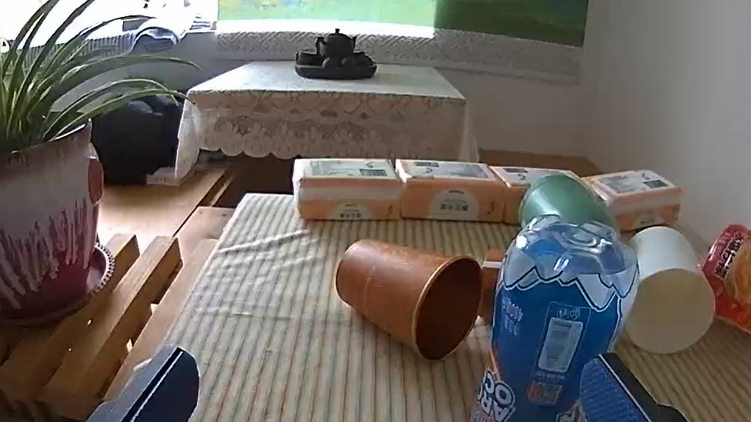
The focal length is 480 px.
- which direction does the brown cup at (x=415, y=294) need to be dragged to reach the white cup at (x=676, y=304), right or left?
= right
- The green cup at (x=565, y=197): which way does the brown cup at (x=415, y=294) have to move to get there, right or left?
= right
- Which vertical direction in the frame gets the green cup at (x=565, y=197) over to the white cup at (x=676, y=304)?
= down
